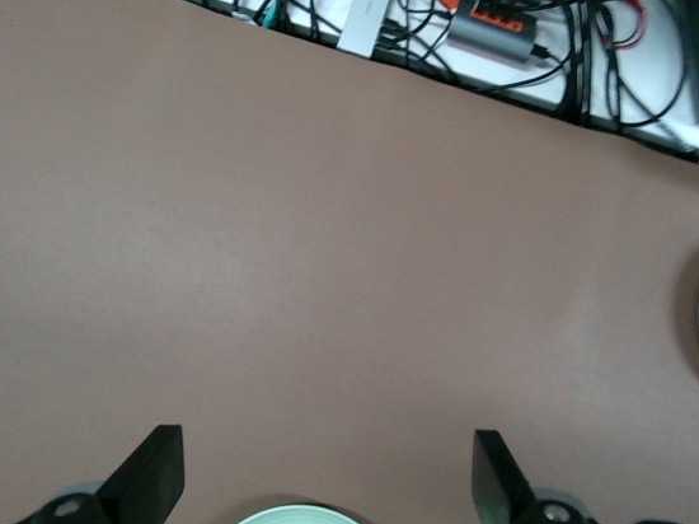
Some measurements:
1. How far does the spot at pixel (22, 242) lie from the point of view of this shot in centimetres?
51.3
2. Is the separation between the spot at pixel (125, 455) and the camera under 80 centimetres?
Yes
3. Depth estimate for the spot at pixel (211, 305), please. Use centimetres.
50.5
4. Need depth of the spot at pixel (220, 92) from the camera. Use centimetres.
54.1
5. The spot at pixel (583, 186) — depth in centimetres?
53.2
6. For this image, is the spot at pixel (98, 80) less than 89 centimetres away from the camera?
Yes
